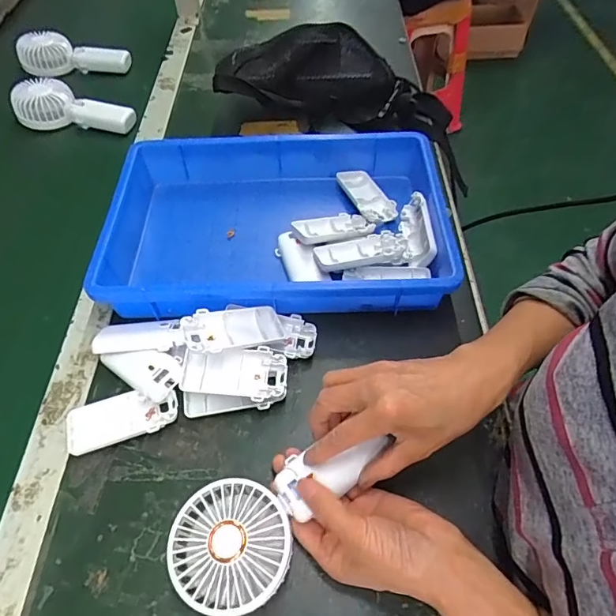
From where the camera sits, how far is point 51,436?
0.421 m

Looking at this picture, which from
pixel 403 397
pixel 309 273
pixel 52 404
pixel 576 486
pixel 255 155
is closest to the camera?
pixel 576 486

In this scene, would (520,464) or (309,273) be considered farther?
(309,273)

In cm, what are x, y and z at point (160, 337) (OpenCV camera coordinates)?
(-14.3, 2.9, 45.2)

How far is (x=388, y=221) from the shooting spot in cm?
57.2

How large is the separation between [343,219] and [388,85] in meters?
0.306

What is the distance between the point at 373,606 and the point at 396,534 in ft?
0.262

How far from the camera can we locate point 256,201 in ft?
1.989

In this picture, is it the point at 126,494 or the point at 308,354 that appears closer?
the point at 126,494

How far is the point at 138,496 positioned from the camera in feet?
1.289

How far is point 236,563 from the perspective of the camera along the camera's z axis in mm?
322

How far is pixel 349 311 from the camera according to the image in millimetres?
495

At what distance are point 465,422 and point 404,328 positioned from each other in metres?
0.181

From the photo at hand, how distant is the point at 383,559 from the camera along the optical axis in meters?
0.299

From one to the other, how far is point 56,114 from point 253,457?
649mm

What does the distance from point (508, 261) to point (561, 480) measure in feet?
4.447

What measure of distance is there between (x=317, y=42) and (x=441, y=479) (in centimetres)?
66.2

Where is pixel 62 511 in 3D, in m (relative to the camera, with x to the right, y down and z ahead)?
(-0.203, 0.168, 0.384)

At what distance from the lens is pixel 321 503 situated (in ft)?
1.066

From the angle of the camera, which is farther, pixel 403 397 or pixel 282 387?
pixel 282 387

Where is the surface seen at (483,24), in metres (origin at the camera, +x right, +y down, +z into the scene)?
(0.907, -1.462, 2.398)

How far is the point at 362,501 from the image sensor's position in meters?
0.361

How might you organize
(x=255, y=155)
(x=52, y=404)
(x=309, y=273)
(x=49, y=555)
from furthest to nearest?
(x=255, y=155)
(x=309, y=273)
(x=52, y=404)
(x=49, y=555)
